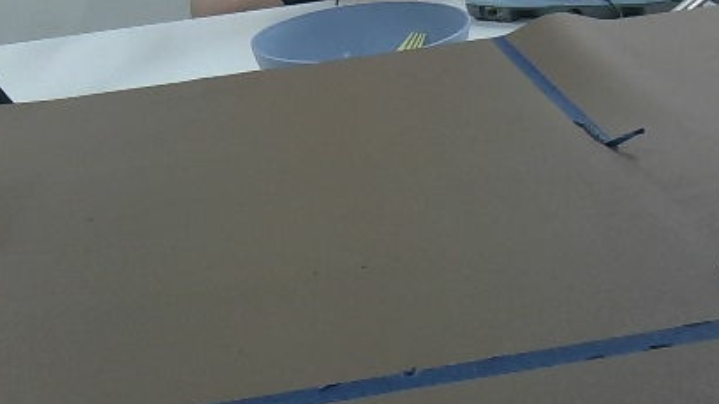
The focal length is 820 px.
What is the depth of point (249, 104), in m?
0.57
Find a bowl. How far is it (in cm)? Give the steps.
Position in the image: (349, 30)
Endpoints: (252, 44), (466, 14)
Size in pixels = √((466 − 252)² + (44 − 14)²) = 216 px
True size ≈ 19.8 cm
Depth = focal length × true size ÷ size in pixels = 820 × 19.8 ÷ 216 = 75.2 cm
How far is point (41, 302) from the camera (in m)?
0.37
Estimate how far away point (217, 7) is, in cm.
129.5
